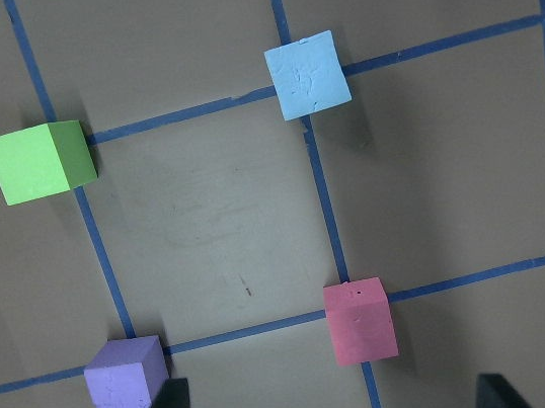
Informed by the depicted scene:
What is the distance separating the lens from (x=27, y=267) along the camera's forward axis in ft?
1.663

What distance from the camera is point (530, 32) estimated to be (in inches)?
17.08

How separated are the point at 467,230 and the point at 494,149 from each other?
85mm

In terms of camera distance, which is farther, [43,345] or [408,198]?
[43,345]

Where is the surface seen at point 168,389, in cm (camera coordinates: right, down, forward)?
(-3.0, 5.4, 13.6)

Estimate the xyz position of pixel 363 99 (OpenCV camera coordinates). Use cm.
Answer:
(8.8, -10.1, 45.5)

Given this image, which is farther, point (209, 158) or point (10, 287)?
point (10, 287)

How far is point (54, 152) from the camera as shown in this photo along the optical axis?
41.9 cm

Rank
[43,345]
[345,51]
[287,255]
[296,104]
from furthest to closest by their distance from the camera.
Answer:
[43,345] → [287,255] → [345,51] → [296,104]

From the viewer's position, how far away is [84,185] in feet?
1.593

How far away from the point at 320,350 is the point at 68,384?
0.937ft

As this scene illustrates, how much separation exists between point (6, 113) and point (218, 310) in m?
0.288

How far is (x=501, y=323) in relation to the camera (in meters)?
0.492

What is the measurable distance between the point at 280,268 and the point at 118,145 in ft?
0.674

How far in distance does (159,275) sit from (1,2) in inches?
11.82

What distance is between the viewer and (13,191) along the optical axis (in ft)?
1.399

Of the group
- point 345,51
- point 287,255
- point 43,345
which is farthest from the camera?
point 43,345

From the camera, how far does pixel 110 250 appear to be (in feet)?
1.635

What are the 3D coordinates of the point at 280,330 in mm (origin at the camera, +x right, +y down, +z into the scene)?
(8, 138, 506)

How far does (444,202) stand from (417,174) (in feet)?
0.133

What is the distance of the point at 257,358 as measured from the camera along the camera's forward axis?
1.687 feet

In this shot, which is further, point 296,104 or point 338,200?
point 338,200

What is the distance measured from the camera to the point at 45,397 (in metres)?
0.537
